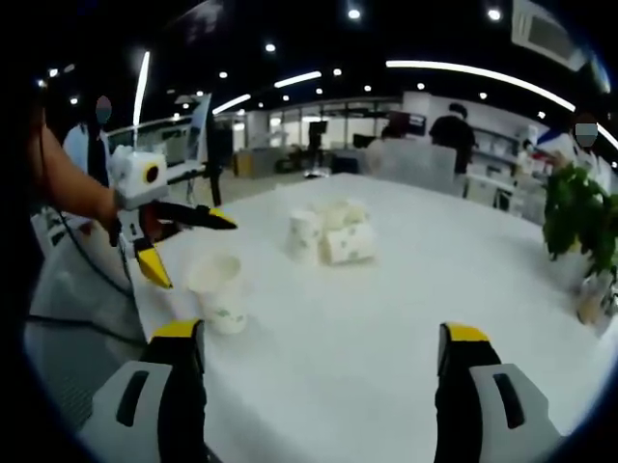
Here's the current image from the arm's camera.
The camera depth at the point at (x=234, y=96) is 448 cm.
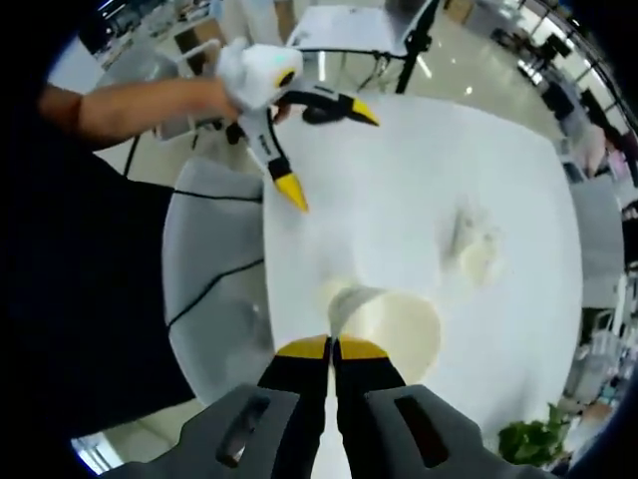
The camera depth at the point at (x=404, y=114) is 44 cm.
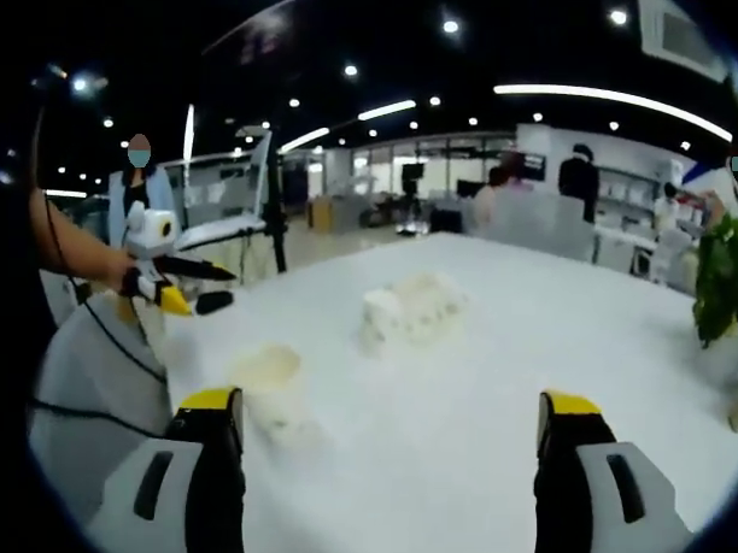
The camera depth at the point at (x=602, y=240) is 172 cm.
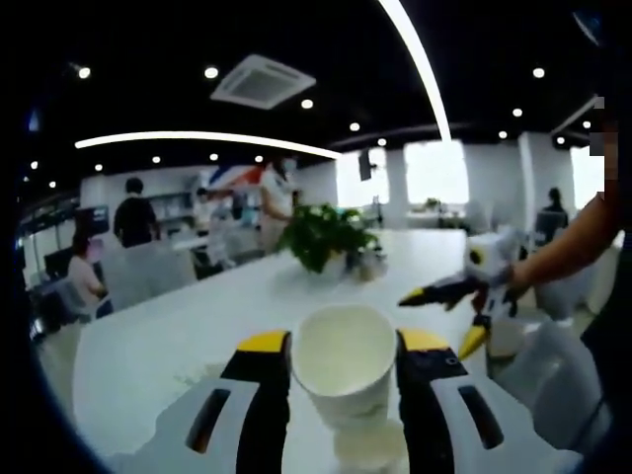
The camera depth at the point at (x=434, y=192) is 480 cm.
